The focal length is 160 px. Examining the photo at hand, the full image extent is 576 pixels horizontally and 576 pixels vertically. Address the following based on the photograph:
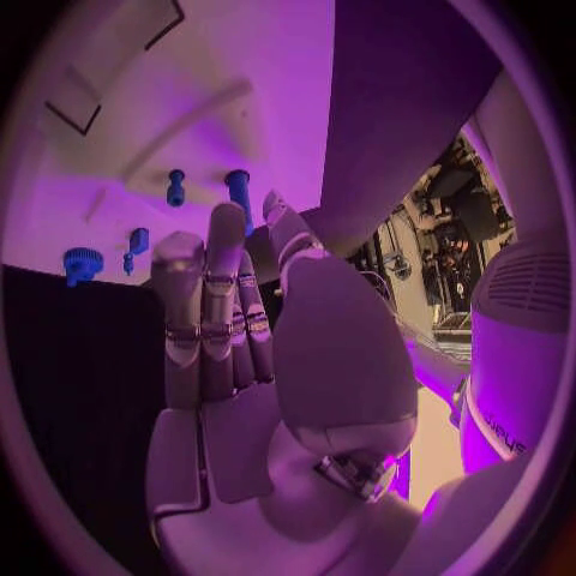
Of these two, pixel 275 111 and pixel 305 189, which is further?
pixel 305 189

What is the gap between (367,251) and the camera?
53.7 centimetres

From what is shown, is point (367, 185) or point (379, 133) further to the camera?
point (367, 185)

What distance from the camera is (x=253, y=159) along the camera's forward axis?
113 mm

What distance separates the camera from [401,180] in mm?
187

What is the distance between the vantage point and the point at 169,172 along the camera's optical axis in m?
0.091

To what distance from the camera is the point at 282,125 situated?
0.092 meters

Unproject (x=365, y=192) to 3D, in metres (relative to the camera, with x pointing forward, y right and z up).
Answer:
(0.207, 0.123, 0.112)

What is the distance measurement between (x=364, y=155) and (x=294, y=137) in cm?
8.7

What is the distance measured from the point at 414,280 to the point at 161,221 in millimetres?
2927

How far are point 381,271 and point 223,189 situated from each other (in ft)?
2.039

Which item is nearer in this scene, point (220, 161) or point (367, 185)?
point (220, 161)

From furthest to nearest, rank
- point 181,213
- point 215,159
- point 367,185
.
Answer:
point 367,185 → point 181,213 → point 215,159

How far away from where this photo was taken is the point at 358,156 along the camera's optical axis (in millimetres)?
138

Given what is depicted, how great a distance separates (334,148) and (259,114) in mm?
78

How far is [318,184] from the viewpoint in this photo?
0.169 meters

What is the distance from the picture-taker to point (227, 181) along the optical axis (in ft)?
0.410

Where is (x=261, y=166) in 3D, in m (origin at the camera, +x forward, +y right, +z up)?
(0.123, -0.019, 0.082)

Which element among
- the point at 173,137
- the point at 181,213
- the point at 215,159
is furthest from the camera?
the point at 181,213

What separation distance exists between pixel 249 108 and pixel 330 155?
8.9cm

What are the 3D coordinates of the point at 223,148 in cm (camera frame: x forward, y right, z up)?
(9.4, -4.2, 7.8)

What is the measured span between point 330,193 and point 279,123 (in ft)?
0.406

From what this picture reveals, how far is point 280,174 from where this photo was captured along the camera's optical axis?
0.139 meters
